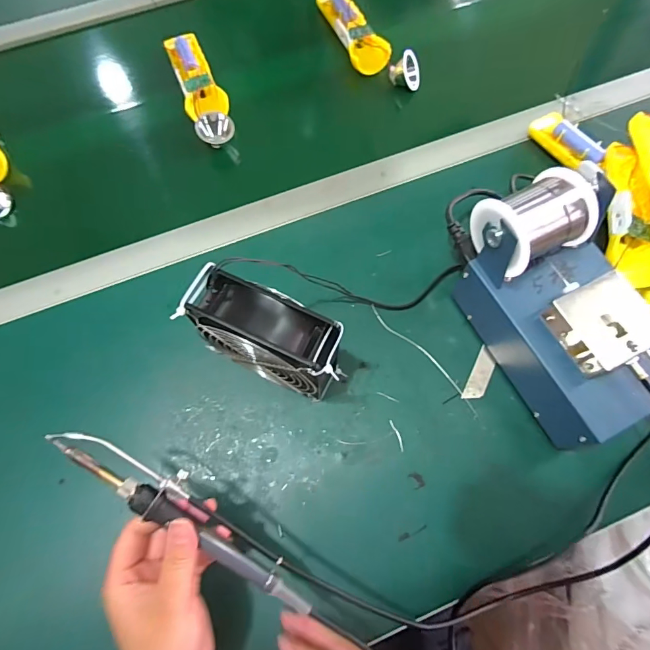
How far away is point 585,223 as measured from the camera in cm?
32.4

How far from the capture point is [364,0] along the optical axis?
1121 mm

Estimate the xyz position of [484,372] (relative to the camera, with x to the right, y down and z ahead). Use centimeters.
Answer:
(15.8, 4.7, 40.2)

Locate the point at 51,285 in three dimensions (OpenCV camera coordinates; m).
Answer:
(-0.296, -0.043, 0.441)

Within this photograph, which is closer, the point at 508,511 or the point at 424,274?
the point at 508,511

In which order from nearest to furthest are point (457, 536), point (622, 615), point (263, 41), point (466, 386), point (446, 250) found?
point (457, 536)
point (466, 386)
point (446, 250)
point (622, 615)
point (263, 41)

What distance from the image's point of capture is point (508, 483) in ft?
1.205

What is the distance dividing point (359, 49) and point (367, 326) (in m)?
0.377

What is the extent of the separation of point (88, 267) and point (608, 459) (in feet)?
1.818

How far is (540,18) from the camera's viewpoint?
104.2cm

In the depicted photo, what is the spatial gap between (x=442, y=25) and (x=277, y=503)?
1317 millimetres

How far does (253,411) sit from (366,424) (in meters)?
0.110

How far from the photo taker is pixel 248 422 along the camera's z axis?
389 millimetres

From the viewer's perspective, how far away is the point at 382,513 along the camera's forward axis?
1.178ft

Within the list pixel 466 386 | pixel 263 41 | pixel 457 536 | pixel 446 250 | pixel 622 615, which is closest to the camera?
pixel 457 536

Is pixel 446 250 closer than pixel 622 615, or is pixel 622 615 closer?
pixel 446 250

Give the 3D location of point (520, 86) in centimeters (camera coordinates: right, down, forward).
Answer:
(55.2, -67.4, 115.8)

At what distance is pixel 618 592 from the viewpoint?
0.693 meters

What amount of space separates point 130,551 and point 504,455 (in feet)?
1.044

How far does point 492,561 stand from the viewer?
343mm

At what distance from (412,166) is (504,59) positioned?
955 mm

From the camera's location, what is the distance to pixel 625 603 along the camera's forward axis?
687 millimetres

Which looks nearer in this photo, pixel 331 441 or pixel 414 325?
pixel 331 441
